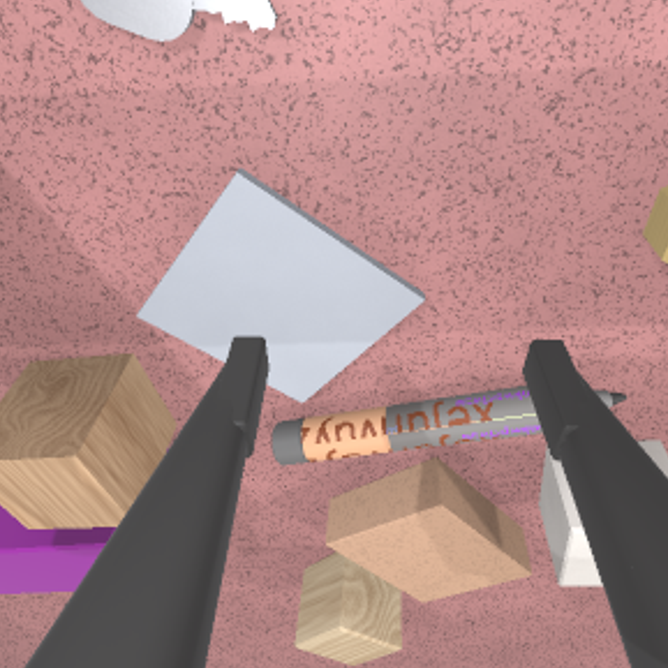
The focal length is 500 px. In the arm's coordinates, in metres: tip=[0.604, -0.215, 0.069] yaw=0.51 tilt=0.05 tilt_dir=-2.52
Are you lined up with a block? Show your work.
Block: at (347, 613)
Where the gripper would land: (394, 243)
Gap right in the image ≈ -0.012 m
Gap up in the image ≈ -0.206 m
Image right, in the arm's axes = (cos(yaw), sin(yaw)) = (cos(0.51), sin(0.51)) = (0.873, 0.488)
Image up, in the arm's axes = (-sin(yaw), cos(yaw)) = (-0.488, 0.873)
Move = gap right × image right + gap up × image up = -0.012 × (0.873, 0.488) + (-0.206) × (-0.488, 0.873) = (0.090, -0.186) m
New position = tip + move = (0.604, -0.215) + (0.090, -0.186) = (0.694, -0.401) m
Distance to move = √(0.090² + (-0.186)²) = 0.207 m
Lined up (within 0.02 m)? 0.207 ≥ 0.02, so no
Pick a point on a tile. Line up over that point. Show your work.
Tile: at (278, 290)
Where the gripper would land: (394, 243)
Gap right in the image ≈ -0.038 m
Gap up in the image ≈ -0.018 m
Image right, in the arm's axes = (cos(yaw), sin(yaw)) = (cos(0.51), sin(0.51)) = (0.873, 0.488)
Image up, in the arm's axes = (-sin(yaw), cos(yaw)) = (-0.488, 0.873)
Move = gap right × image right + gap up × image up = -0.038 × (0.873, 0.488) + (-0.018) × (-0.488, 0.873) = (-0.024, -0.034) m
New position = tip + move = (0.604, -0.215) + (-0.024, -0.034) = (0.580, -0.249) m
Distance to move = √((-0.024)² + (-0.034)²) = 0.042 m
Already lined up (within 0.02 m)? 0.042 ≥ 0.02, so no
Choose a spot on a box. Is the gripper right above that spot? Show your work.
Box: at (428, 532)
Where the gripper would land: (394, 243)
Gap right in the image ≈ 0.022 m
Gap up in the image ≈ -0.135 m
Image right, in the arm's axes = (cos(yaw), sin(yaw)) = (cos(0.51), sin(0.51)) = (0.873, 0.488)
Image up, in the arm's axes = (-sin(yaw), cos(yaw)) = (-0.488, 0.873)
Move = gap right × image right + gap up × image up = 0.022 × (0.873, 0.488) + (-0.135) × (-0.488, 0.873) = (0.085, -0.107) m
New position = tip + move = (0.604, -0.215) + (0.085, -0.107) = (0.689, -0.322) m
Distance to move = √(0.085² + (-0.107)²) = 0.137 m
Lined up (within 0.02 m)? 0.137 ≥ 0.02, so no
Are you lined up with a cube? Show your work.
Cube: at (70, 442)
Where the gripper would land: (394, 243)
Gap right in the image ≈ -0.102 m
Gap up in the image ≈ -0.056 m
Image right, in the arm's axes = (cos(yaw), sin(yaw)) = (cos(0.51), sin(0.51)) = (0.873, 0.488)
Image up, in the arm's axes = (-sin(yaw), cos(yaw)) = (-0.488, 0.873)
Move = gap right × image right + gap up × image up = -0.102 × (0.873, 0.488) + (-0.056) × (-0.488, 0.873) = (-0.062, -0.099) m
New position = tip + move = (0.604, -0.215) + (-0.062, -0.099) = (0.542, -0.314) m
Distance to move = √((-0.062)² + (-0.099)²) = 0.117 m
Lined up (within 0.02 m)? 0.117 ≥ 0.02, so no
